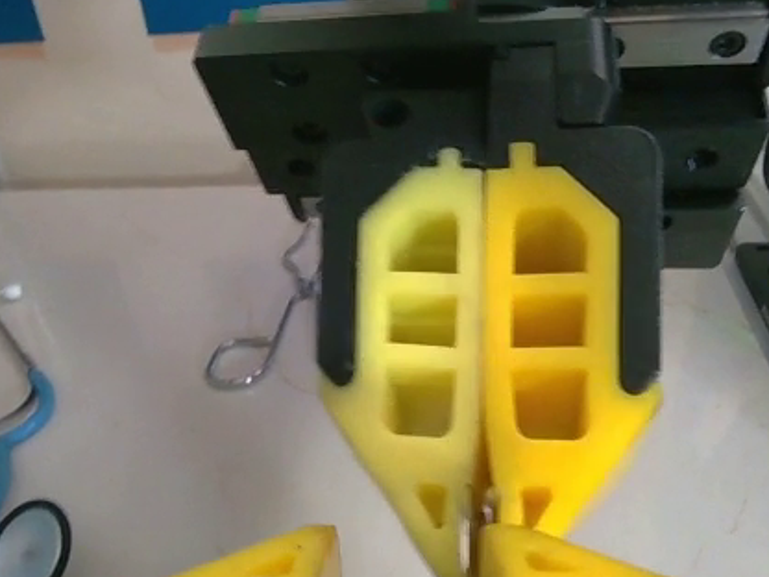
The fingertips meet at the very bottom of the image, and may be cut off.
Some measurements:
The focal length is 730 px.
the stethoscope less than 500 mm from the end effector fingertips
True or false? True.
